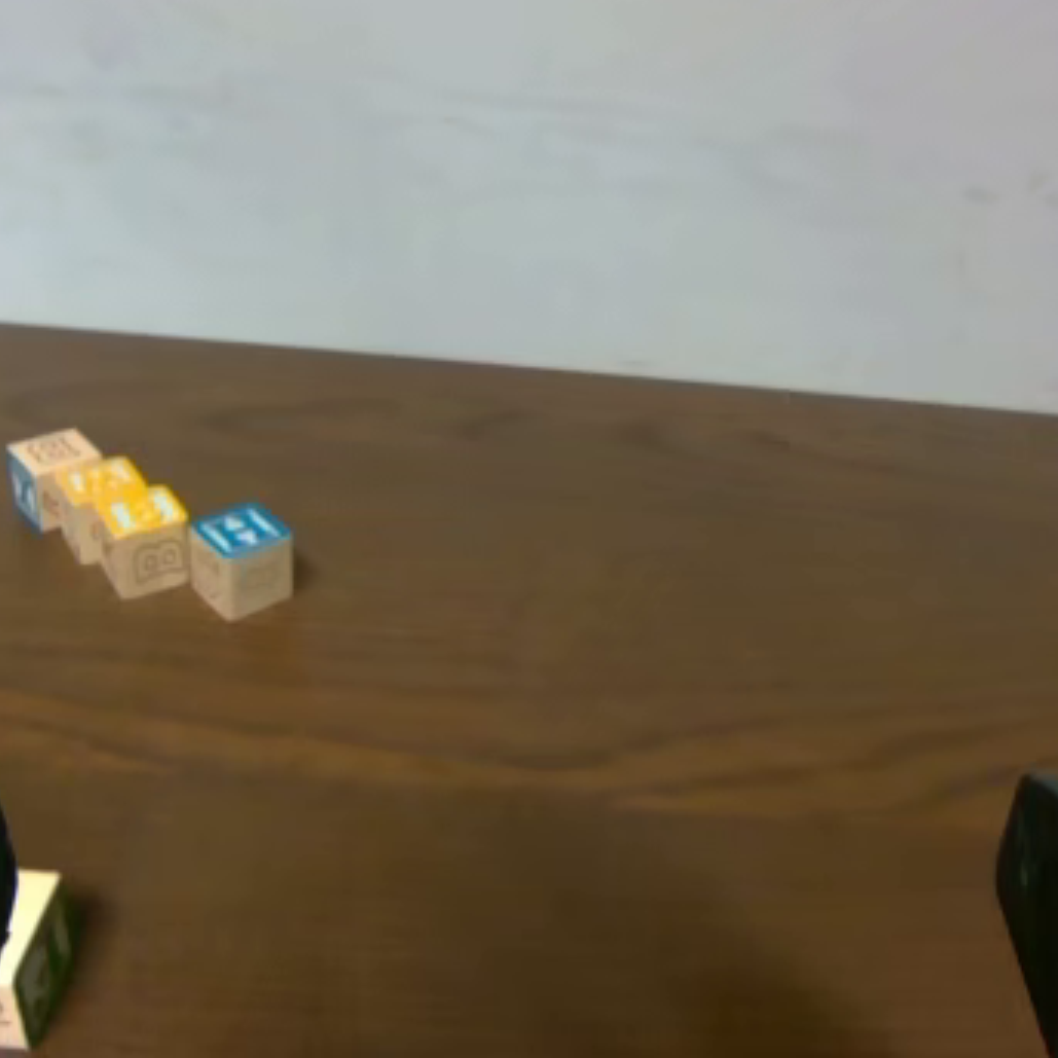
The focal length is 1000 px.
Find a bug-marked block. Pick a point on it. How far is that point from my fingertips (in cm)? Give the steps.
Where the fingertips would meet: at (482, 866), depth ≈ 9.5 cm
Bug-marked block: at (242, 544), depth ≈ 37.7 cm
Forward = object depth - fingertip depth = 37.7 - 9.5 = 28.2 cm
Right of the fingertips ≈ -9.1 cm
Down from the fingertips ≈ -1.8 cm
Straight-line distance = sqrt(forward^2 + right^2 + down^2) = sqrt(28.2^2 + (-9.1)^2 + (-1.8)^2) = 29.7 cm
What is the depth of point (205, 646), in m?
0.371
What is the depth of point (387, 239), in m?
0.581
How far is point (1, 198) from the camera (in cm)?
57.3
